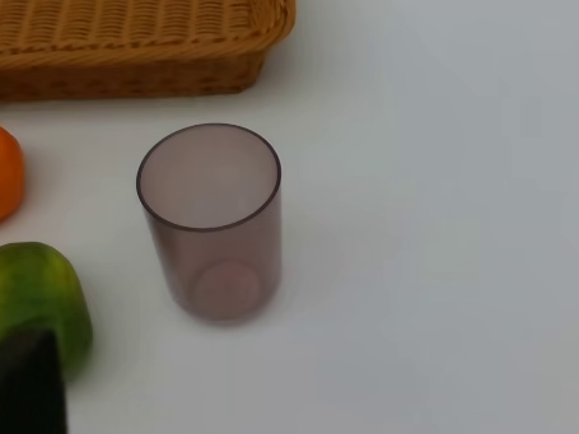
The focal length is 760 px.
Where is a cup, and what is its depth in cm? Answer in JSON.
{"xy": [208, 182], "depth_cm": 40.8}
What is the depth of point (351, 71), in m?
0.58
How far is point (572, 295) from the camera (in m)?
0.44
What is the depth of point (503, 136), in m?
0.53
